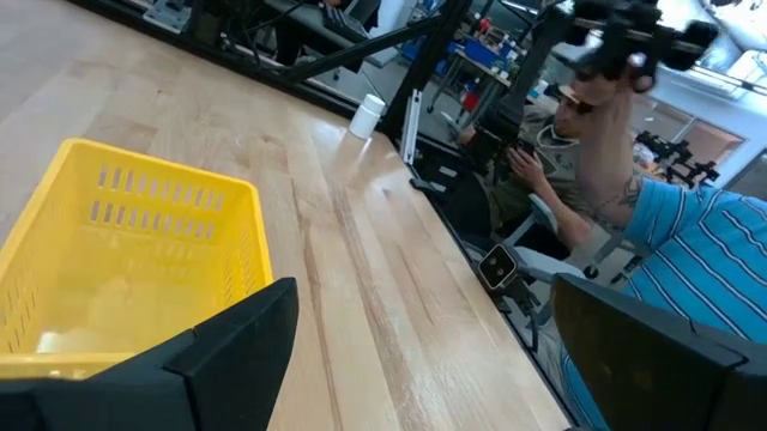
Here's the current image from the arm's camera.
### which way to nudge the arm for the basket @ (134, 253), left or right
left

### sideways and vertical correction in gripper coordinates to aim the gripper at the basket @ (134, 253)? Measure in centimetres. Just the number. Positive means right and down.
[-17.9, 5.3]

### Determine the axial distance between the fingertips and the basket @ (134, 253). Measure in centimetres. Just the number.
13.6

